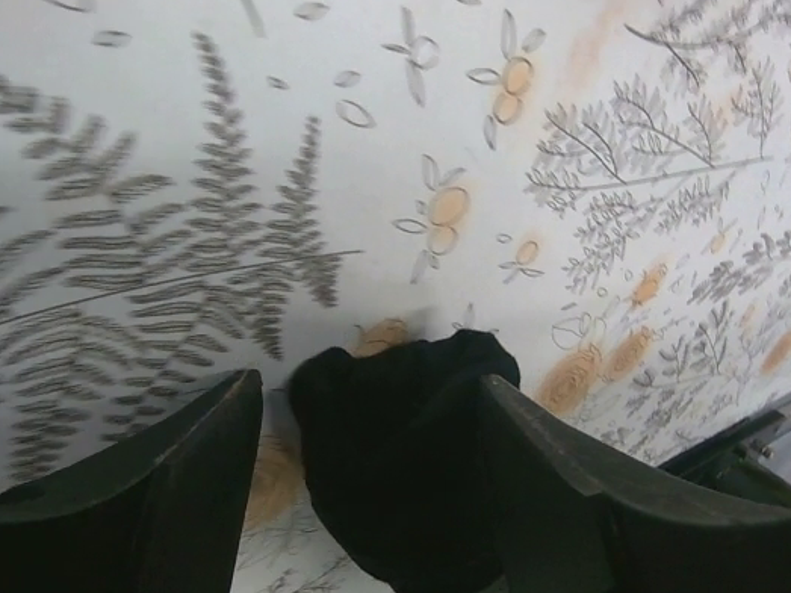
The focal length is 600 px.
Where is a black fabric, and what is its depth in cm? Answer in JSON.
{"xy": [389, 419], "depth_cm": 15.1}
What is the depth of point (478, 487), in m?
0.148
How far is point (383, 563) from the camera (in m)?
0.151
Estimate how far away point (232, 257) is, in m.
0.130
